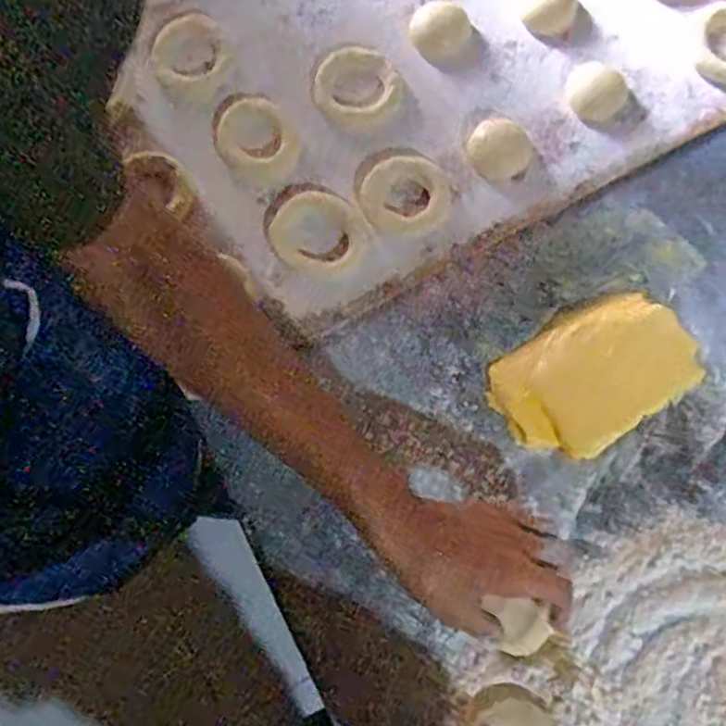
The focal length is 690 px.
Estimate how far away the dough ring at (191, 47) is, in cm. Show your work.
Opposite edges: (150, 58), (224, 58)
Actual size ≈ 6.5 cm
Apparent size = 224 - 150 = 74 px
Distance from the camera = focal length * actual size / apparent size = 690 * 6.5 / 74 = 60.6 cm
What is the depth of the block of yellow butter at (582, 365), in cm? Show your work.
Opposite edges: (510, 433), (675, 315)
Actual size ≈ 16.0 cm
Apparent size = sqrt((675 - 510)^2 + (433 - 315)^2) = 203 px
Distance from the camera = focal length * actual size / apparent size = 690 * 16.0 / 203 = 54.4 cm
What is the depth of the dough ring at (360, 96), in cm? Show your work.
Opposite edges: (311, 87), (402, 87)
Actual size ≈ 7.9 cm
Apparent size = 402 - 311 = 91 px
Distance from the camera = focal length * actual size / apparent size = 690 * 7.9 / 91 = 59.9 cm
